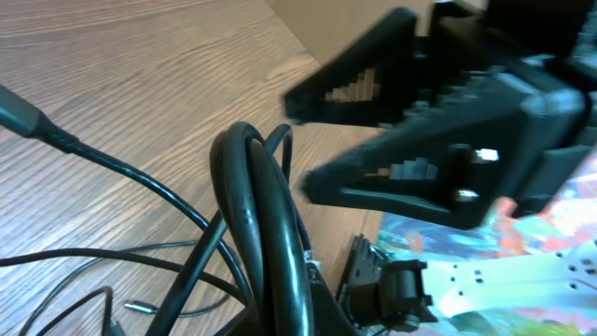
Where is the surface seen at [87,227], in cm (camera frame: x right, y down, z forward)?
(-23.7, 6.6, 33.6)

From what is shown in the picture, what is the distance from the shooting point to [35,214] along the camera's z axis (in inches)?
12.26

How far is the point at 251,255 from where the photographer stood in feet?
0.21

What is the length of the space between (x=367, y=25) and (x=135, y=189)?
0.67 metres

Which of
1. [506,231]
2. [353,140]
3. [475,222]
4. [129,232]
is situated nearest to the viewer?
[475,222]

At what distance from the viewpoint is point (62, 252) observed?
31.2 cm

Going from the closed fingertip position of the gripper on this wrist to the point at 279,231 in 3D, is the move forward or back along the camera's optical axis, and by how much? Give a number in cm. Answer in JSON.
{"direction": "back", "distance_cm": 3.0}

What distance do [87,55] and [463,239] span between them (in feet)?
3.69

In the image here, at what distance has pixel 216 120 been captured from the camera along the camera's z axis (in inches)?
20.75

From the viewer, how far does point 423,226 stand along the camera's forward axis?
3.545 feet

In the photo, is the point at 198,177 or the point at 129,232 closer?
the point at 129,232

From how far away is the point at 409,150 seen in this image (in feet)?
0.35

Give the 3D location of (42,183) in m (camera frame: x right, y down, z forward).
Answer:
(-0.280, 0.016, 0.327)

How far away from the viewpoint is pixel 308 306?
0.201ft

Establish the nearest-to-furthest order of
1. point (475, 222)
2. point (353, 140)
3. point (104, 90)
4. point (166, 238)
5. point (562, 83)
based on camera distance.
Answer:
point (562, 83), point (475, 222), point (166, 238), point (104, 90), point (353, 140)

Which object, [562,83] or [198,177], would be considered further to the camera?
[198,177]

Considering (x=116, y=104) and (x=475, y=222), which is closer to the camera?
(x=475, y=222)

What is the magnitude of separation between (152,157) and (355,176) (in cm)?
38.1

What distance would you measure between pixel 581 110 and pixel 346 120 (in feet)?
0.33

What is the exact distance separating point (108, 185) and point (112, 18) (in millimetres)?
291

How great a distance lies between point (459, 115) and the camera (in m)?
0.10

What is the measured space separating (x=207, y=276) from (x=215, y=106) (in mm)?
292

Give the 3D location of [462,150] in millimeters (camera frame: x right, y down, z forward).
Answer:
(61, -7, 113)

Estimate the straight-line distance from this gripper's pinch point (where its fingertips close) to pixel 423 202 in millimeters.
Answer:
65

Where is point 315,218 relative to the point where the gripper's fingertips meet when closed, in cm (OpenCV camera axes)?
(3.2, 6.2, 48.4)

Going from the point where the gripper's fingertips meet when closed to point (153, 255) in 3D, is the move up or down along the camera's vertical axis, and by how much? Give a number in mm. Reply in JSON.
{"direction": "down", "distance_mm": 72}

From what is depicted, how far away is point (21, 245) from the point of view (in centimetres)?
29.4
